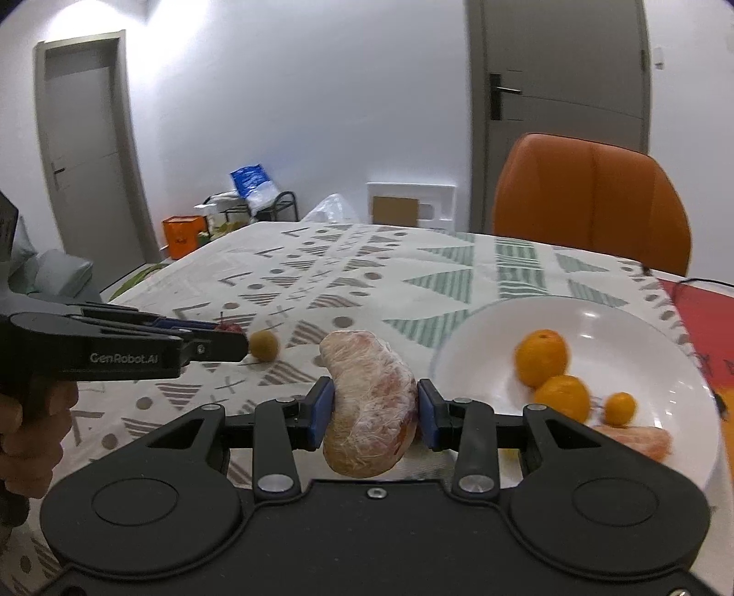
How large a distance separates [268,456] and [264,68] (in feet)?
7.102

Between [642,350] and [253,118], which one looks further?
[253,118]

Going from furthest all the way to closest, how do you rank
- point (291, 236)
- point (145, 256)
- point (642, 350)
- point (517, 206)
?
point (145, 256) > point (517, 206) > point (291, 236) > point (642, 350)

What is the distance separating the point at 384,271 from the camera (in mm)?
394

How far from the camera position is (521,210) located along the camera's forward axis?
612 millimetres

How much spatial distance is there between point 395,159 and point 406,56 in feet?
1.826

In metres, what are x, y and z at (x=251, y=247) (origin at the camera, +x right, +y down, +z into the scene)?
(-0.196, -0.086, 0.509)

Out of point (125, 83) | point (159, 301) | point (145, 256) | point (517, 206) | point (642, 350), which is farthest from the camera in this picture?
point (145, 256)

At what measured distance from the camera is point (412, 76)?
1.403 meters

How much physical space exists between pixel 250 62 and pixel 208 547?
226.3 cm

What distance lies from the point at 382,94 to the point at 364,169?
1.390 feet

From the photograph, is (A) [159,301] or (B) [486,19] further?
(B) [486,19]

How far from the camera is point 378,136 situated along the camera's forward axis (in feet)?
5.318

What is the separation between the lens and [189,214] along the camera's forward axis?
2.326 meters

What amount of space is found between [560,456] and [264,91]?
2172 millimetres

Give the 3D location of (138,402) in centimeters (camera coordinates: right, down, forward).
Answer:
(-20.2, 8.5, 23.0)

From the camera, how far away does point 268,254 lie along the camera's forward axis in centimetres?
47.7

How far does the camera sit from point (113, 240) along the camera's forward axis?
2122 mm

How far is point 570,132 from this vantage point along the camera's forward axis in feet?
4.139

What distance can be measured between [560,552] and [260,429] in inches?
2.72

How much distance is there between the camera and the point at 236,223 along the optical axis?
204.8 cm

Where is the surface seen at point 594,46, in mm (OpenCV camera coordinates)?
(998, -1174, 990)

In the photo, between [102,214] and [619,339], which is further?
[102,214]
